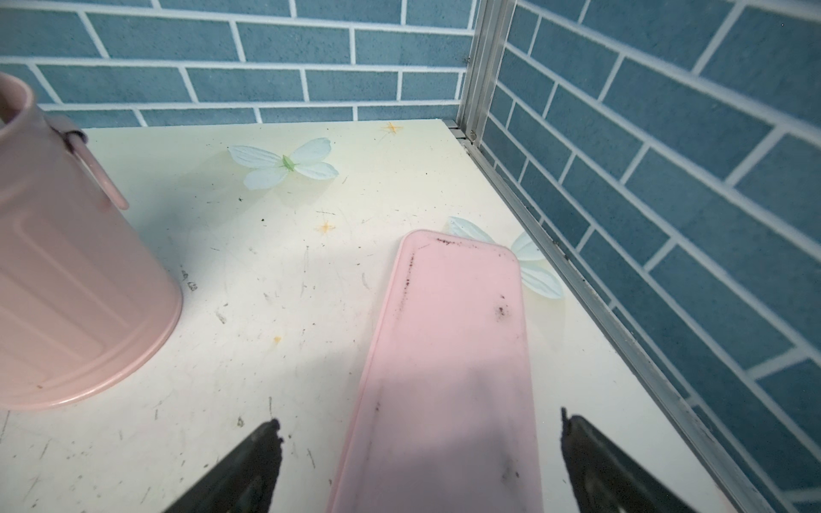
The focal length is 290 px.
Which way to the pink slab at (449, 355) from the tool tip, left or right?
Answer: Right
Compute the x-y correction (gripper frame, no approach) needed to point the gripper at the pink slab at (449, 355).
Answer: 1.9 cm right and 2.6 cm down
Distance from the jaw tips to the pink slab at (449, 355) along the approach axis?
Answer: About 6.0 cm
